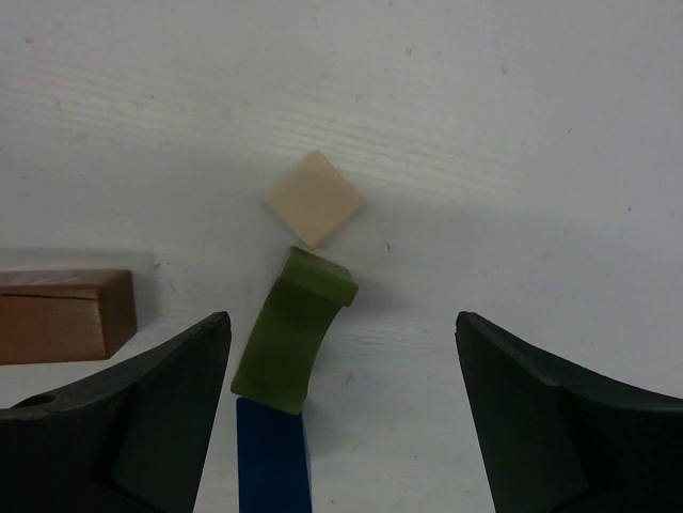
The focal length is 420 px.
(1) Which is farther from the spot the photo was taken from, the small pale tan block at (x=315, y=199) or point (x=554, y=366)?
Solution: The small pale tan block at (x=315, y=199).
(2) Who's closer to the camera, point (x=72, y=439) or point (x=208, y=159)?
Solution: Point (x=72, y=439).
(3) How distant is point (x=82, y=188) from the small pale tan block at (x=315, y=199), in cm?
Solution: 9.7 centimetres.
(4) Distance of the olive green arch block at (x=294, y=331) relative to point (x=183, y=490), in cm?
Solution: 7.1 centimetres.
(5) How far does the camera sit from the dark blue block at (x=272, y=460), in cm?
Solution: 18.2 centimetres.
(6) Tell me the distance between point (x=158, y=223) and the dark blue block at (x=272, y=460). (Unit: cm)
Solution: 11.3 centimetres.
